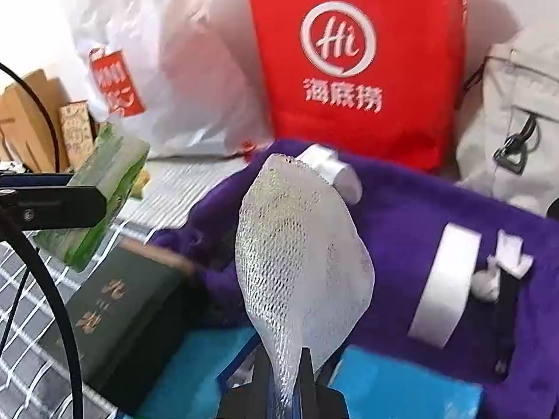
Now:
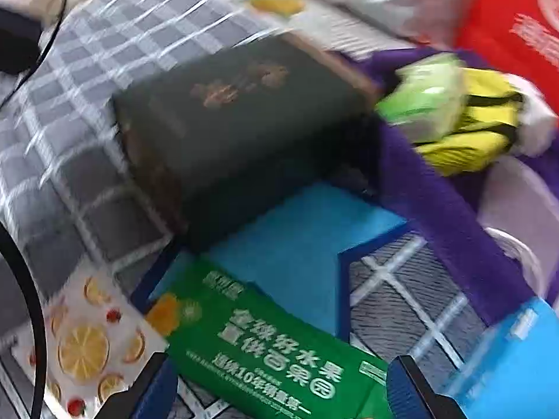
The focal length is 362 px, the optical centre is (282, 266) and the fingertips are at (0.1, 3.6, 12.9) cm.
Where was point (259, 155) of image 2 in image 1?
[126, 350]
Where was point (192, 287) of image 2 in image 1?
out of view
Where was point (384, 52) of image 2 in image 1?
[200, 202]
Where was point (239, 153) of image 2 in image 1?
[113, 355]
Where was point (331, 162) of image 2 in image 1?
[193, 312]
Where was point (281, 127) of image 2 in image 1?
[130, 326]
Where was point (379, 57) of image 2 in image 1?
[194, 212]
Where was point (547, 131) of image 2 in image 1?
[352, 181]
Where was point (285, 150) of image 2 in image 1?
[142, 337]
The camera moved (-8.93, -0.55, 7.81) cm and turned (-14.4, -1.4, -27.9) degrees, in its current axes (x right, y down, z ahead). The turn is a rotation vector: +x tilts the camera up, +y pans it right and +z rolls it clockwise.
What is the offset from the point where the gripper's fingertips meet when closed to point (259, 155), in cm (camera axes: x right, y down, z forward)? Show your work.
Same point in image 1: (126, 350)
Lens distortion: too large to triangulate
Depth ≈ 14.4 cm
Right of the camera ≈ -0.9 cm
Down from the camera ≈ -4.6 cm
From the fingertips = (right, down, depth) - fingertips = (-0.9, -4.6, 14.4) - (0.1, 3.6, 12.9) = (-1.0, -8.2, 1.5) cm
Is that point where the fingertips would close? no
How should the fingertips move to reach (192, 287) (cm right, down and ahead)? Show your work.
Same point in image 1: out of view, so can't triangulate
Depth ≈ 16.9 cm
Right of the camera = (x - centre x) · depth / focal length = (192 - 282) · 16.9 / 362 = -4.2 cm
Down from the camera = (y - centre y) · depth / focal length = (287 - 266) · 16.9 / 362 = 1.0 cm
From the fingertips = (right, down, depth) - fingertips = (-4.2, 1.0, 16.9) - (0.1, 3.6, 12.9) = (-4.3, -2.6, 4.0) cm
Is that point where the fingertips would close? no
